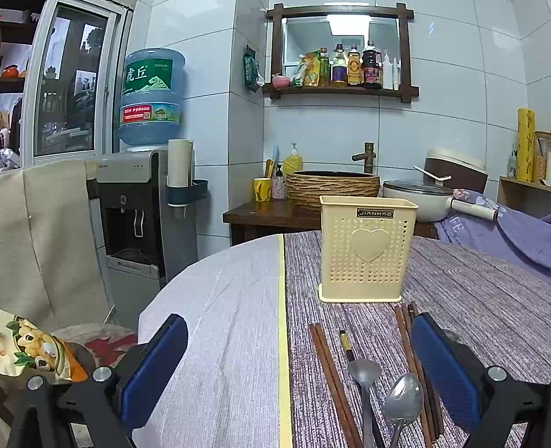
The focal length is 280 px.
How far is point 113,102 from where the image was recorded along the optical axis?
99.8 cm

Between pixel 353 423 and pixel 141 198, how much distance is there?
93.5cm

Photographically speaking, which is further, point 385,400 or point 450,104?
point 450,104

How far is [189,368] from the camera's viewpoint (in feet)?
0.878

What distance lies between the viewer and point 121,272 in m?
1.010

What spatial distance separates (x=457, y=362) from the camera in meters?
0.066

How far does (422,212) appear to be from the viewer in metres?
0.869

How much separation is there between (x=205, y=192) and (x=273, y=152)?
474 mm

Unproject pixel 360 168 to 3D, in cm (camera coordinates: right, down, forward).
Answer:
(42.0, -28.4, 132.3)

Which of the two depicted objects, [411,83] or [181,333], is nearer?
[181,333]

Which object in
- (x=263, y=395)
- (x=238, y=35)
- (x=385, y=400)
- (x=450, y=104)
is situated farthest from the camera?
(x=450, y=104)

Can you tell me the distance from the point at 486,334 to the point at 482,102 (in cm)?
134.6

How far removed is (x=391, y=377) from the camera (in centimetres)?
24.2

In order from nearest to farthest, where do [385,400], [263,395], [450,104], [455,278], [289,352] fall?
[385,400], [263,395], [289,352], [455,278], [450,104]

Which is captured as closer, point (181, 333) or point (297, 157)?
point (181, 333)

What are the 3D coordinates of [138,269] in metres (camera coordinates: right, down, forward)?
(-0.538, 0.171, 0.975)

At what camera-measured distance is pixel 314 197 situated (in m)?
0.998

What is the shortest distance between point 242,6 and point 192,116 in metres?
0.568

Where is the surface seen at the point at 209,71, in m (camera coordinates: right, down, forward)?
(-0.287, -0.636, 1.010)

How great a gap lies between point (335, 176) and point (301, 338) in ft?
3.386

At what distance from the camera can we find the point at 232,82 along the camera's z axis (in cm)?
102.4

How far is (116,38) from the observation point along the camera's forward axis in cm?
89.2

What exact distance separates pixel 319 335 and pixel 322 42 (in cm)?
143.5
